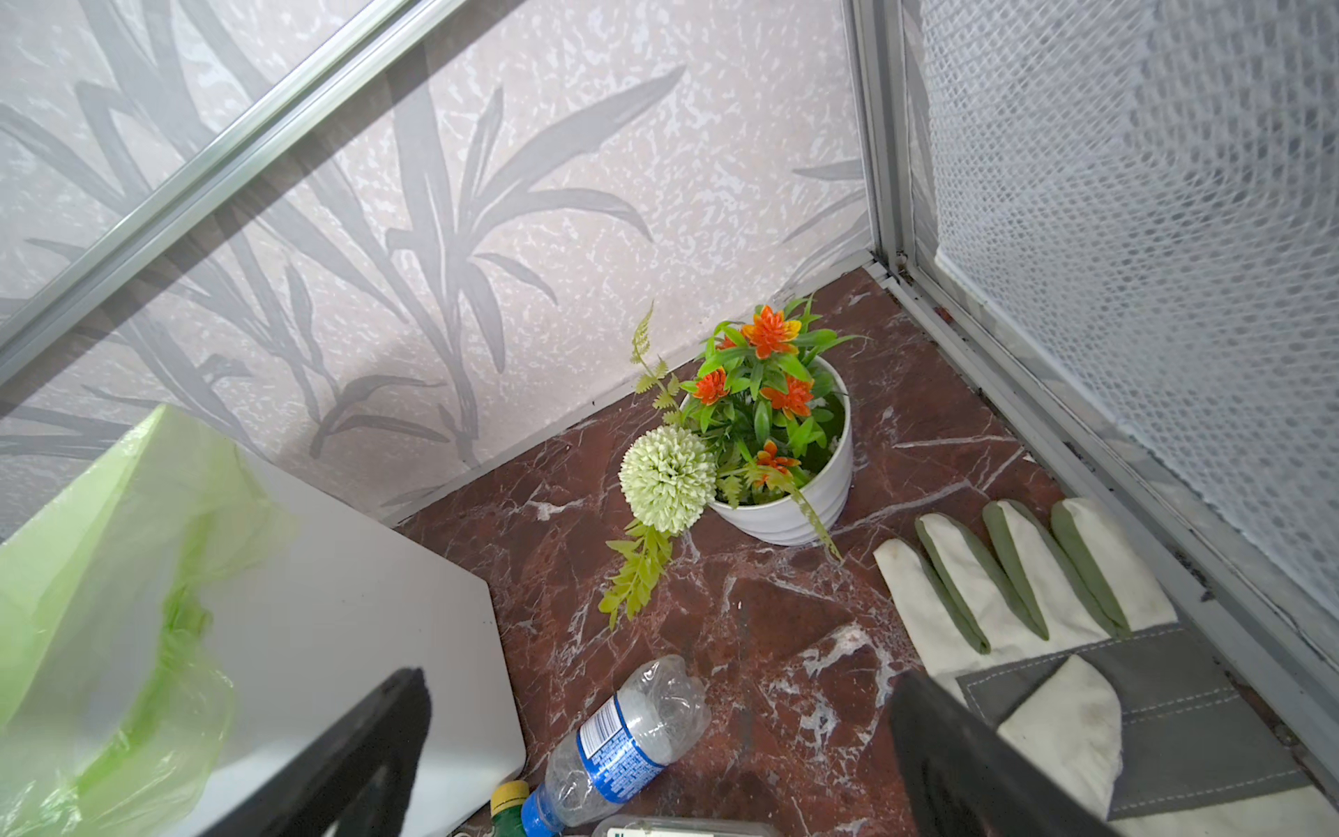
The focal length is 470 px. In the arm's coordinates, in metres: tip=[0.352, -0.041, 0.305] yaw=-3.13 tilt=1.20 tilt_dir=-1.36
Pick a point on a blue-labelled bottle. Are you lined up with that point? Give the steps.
Blue-labelled bottle: pixel (622, 741)
Spot straight below the gripper: (858, 785)
Gap right in the picture ≈ -0.142 m
Gap up in the picture ≈ 0.027 m
Picture right, in the arm's axes = (cos(yaw), sin(yaw)) = (cos(-3.13), sin(-3.13)) = (-1.000, -0.012)
Picture up, in the arm's axes = (-sin(yaw), cos(yaw)) = (0.012, -1.000)
Move = gap right × picture right + gap up × picture up = -0.142 × (-1.000, -0.012) + 0.027 × (0.012, -1.000) = (0.142, -0.025) m
Target = tip + move = (0.352, -0.041) + (0.142, -0.025) = (0.494, -0.066) m
Length of the move = √(0.142² + (-0.025)²) = 0.144 m
Lined up (within 0.02 m)? 0.144 ≥ 0.02, so no
